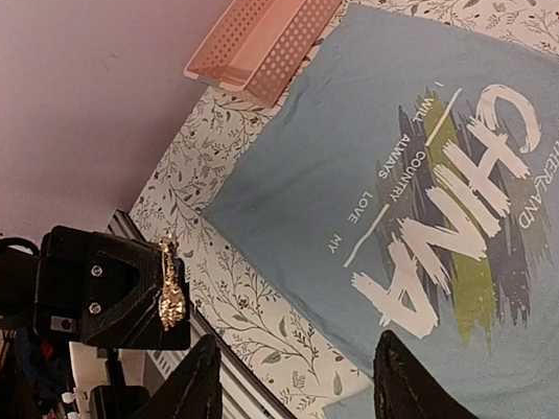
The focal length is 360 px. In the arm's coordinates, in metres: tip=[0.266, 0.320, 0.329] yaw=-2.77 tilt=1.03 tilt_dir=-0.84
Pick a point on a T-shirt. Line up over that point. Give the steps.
T-shirt: pixel (428, 194)
Spot straight below the gripper: (446, 331)
Offset right in the image ≈ 0.001 m
Offset up in the image ≈ 0.163 m
Image right, in the arm's axes = (cos(yaw), sin(yaw)) = (cos(-2.77), sin(-2.77)) = (-0.932, -0.363)
Image up, in the arm's axes = (-sin(yaw), cos(yaw)) = (0.363, -0.932)
Move = offset right × image right + offset up × image up = 0.001 × (-0.932, -0.363) + 0.163 × (0.363, -0.932) = (0.058, -0.152) m
Goal = tip + move = (0.266, 0.320) + (0.058, -0.152) = (0.324, 0.168) m
Distance to move = √(0.058² + (-0.152)²) = 0.163 m
Lined up to begin with (within 0.02 m)? 0.163 ≥ 0.02, so no
